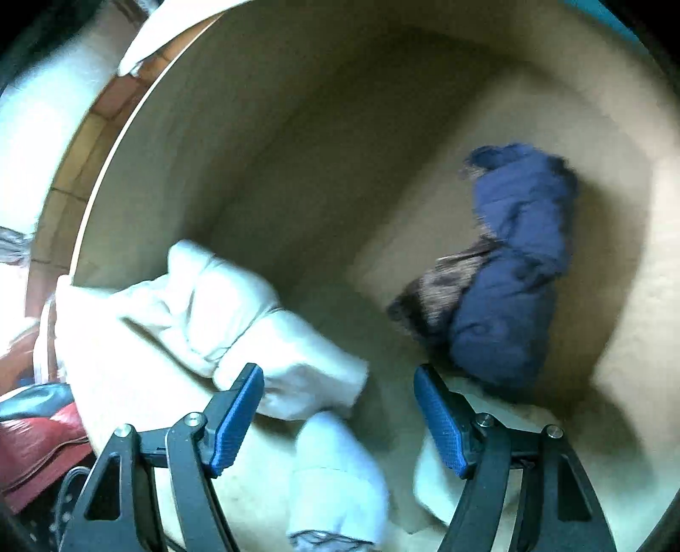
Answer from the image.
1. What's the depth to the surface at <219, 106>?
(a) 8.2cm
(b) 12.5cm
b
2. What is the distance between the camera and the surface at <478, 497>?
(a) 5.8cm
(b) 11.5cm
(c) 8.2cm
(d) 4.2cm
d
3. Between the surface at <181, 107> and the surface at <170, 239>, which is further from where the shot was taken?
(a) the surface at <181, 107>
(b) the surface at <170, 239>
b
